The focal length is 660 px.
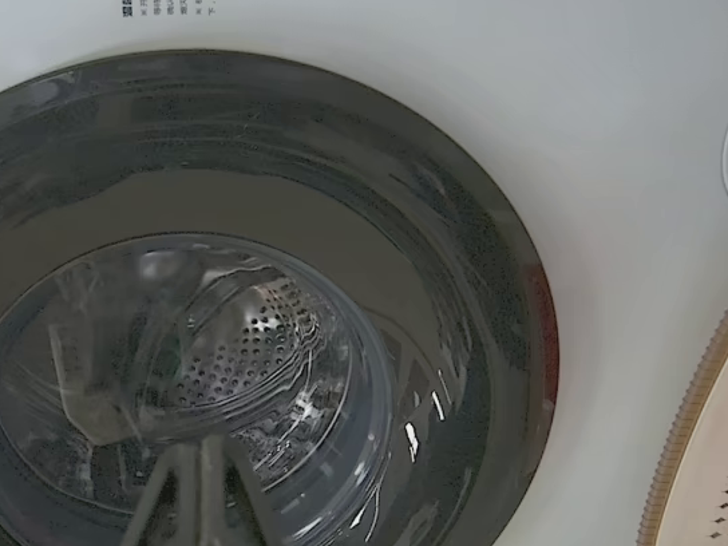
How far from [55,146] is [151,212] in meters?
0.063

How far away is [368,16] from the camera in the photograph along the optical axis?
0.390 metres

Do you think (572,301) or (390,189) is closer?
(390,189)

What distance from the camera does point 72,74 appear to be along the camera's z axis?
332 millimetres

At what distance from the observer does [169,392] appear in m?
0.478

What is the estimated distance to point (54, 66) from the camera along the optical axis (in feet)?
1.114

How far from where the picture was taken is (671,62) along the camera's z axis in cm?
46.7

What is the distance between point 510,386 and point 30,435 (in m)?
0.340

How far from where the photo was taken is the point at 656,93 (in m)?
0.470

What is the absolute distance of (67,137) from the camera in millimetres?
337

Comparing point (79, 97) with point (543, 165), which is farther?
point (543, 165)

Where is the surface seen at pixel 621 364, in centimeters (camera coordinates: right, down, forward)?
(18.5, 7.1, 53.8)

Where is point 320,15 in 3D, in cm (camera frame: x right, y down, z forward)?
(-2.5, -13.3, 38.0)

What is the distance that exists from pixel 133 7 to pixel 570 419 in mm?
419

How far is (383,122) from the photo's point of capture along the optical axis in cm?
39.3

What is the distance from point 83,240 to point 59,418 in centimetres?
15.9

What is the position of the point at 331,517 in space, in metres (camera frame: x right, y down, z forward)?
(-0.022, 0.195, 0.517)

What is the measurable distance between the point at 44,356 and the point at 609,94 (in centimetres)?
38.8

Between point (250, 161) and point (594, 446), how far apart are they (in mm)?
366

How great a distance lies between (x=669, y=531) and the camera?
0.522 m
